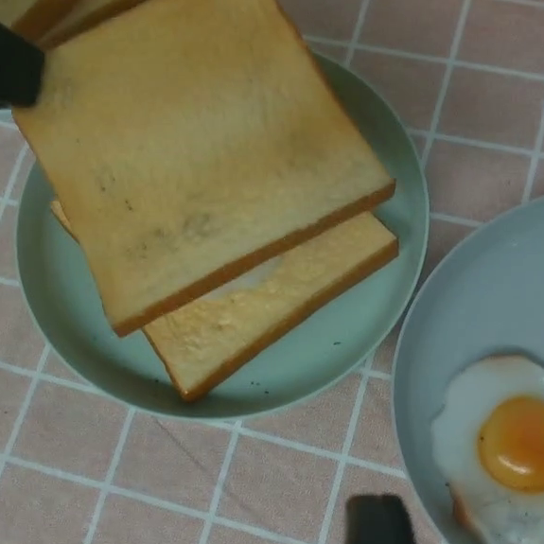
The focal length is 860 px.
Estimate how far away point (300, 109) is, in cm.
32.6
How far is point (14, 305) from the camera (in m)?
0.406
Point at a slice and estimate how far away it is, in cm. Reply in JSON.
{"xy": [208, 158], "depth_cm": 32.7}
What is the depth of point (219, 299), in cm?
37.2
